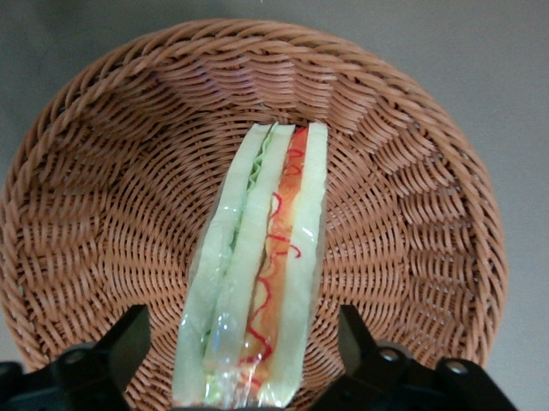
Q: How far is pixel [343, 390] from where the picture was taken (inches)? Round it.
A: 3 inches
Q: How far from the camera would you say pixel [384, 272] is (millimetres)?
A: 224 millimetres
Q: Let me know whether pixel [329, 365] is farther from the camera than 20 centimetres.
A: yes
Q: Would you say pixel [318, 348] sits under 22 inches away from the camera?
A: yes
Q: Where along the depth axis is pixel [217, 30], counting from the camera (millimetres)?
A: 165 millimetres
